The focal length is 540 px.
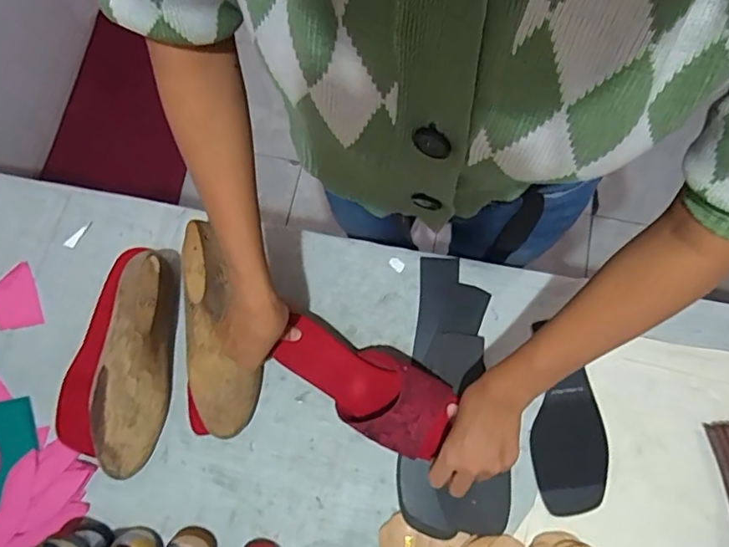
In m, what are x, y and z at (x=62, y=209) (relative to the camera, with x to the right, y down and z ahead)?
(-0.375, -0.079, 0.670)

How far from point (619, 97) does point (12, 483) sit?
684 millimetres

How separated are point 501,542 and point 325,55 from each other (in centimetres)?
52.4

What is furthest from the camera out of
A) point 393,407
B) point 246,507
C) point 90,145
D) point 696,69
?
point 90,145

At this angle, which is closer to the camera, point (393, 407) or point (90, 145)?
point (393, 407)

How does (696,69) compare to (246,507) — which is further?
(246,507)

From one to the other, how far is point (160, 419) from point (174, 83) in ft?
1.27

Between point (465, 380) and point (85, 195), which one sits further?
point (85, 195)

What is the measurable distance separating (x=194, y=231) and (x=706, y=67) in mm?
487

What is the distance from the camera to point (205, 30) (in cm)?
34.8

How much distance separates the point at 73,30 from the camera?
147.5cm

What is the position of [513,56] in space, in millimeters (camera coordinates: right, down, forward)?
(66, -97, 240)

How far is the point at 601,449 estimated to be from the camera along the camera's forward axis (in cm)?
58.6

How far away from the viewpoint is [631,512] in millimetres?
570

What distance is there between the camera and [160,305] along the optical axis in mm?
574

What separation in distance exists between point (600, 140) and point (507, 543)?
465mm

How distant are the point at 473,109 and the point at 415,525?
47.2 cm

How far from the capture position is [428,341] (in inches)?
24.62

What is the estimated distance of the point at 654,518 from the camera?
571 millimetres

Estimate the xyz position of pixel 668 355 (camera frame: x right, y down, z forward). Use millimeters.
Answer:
(342, 92, 604)

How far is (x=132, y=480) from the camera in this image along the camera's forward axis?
0.60 m

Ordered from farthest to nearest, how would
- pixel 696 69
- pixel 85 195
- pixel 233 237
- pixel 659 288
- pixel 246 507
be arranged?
pixel 85 195 → pixel 246 507 → pixel 233 237 → pixel 659 288 → pixel 696 69

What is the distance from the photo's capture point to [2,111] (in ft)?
4.39
